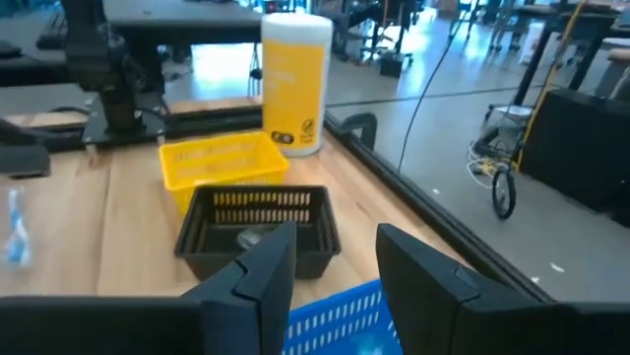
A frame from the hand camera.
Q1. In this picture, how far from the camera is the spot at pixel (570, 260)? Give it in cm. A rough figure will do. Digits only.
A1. 157

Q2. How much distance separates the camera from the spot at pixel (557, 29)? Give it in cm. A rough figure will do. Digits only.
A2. 236

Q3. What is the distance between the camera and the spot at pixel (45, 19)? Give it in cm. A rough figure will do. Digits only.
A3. 103

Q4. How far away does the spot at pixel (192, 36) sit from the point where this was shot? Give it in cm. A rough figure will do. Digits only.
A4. 82

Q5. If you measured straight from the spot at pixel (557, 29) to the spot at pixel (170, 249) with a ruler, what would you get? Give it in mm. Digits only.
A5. 3065

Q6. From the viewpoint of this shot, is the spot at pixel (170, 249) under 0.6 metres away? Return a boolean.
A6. true

